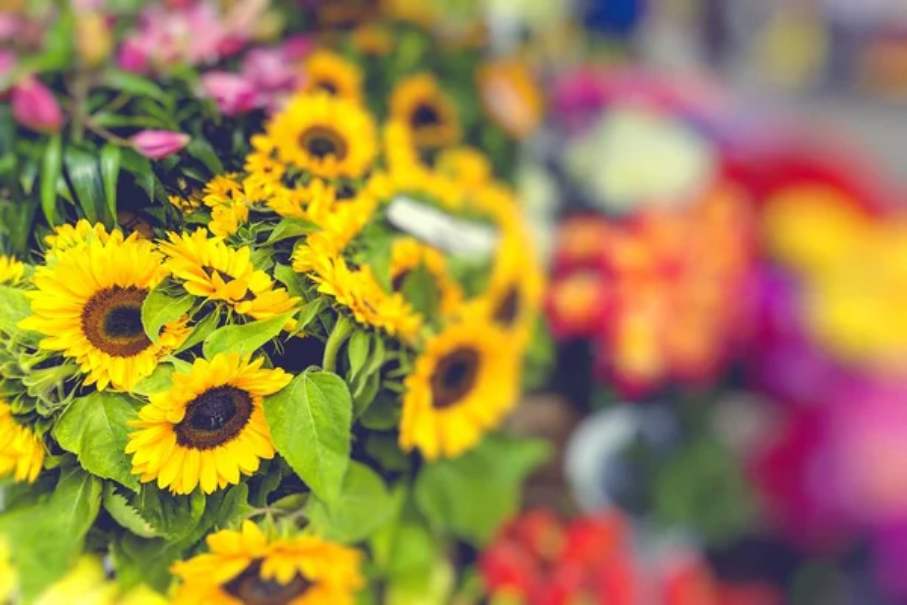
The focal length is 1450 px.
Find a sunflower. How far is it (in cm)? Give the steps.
Pixel: (103, 309)
Endpoints: (76, 247), (135, 384)
Span in the image = sqrt((135 - 76)^2 + (384 - 247)^2) = 149 px
Physical span: about 11.1 cm
Distance = focal length * physical span / span in the image = 1450 * 11.1 / 149 = 108.0 cm
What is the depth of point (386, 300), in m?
1.186
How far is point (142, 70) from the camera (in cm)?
134.8
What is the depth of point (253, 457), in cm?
109.3
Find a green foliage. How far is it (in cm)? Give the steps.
Pixel: (313, 430)
Endpoints: (303, 372), (328, 504)
Span in the image = sqrt((328 - 303)^2 + (504 - 372)^2) = 134 px
Physical span: about 10.2 cm
Distance = focal length * physical span / span in the image = 1450 * 10.2 / 134 = 110.4 cm
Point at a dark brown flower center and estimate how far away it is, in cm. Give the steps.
Pixel: (215, 418)
Endpoints: (177, 442), (250, 395)
Span in the image = sqrt((250 - 177)^2 + (442 - 395)^2) = 87 px
Physical span: about 6.5 cm
Distance = focal length * physical span / span in the image = 1450 * 6.5 / 87 = 108.3 cm
